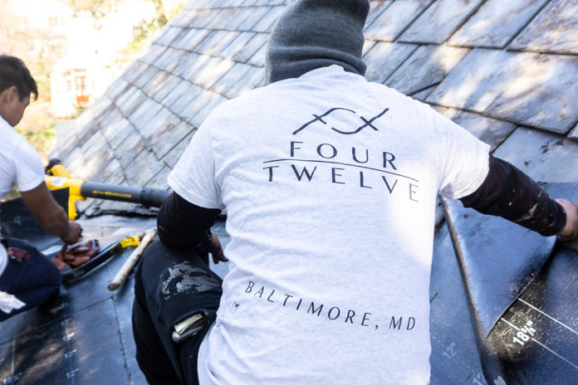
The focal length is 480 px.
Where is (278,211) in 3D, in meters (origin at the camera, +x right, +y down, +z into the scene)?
(-0.03, 0.05, 1.23)

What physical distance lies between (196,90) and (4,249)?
8.92 ft

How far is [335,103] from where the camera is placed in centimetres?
134

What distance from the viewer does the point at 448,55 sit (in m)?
2.77

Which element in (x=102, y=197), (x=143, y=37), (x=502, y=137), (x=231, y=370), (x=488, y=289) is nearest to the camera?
(x=231, y=370)

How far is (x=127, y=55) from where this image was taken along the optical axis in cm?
2237

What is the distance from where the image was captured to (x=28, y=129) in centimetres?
2144

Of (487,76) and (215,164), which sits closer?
(215,164)

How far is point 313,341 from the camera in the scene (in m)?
1.15

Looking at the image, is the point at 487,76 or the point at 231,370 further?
the point at 487,76

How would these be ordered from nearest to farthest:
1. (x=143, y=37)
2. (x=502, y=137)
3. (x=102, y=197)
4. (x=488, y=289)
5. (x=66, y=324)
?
(x=488, y=289) → (x=502, y=137) → (x=66, y=324) → (x=102, y=197) → (x=143, y=37)

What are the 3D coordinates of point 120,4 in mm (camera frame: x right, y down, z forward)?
(-8201, -9139, 22350)

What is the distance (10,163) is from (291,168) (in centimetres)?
187

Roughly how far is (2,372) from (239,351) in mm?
1813

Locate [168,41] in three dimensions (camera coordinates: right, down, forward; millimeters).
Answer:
(-1854, -2328, 7210)

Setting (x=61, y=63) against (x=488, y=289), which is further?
(x=61, y=63)

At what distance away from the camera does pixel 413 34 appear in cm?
316

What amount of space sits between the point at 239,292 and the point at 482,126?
1.48m

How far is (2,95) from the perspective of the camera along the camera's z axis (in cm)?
260

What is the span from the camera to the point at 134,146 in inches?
196

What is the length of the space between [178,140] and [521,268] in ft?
10.4

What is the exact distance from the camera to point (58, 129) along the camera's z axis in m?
20.0

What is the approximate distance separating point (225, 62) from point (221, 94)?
0.68m
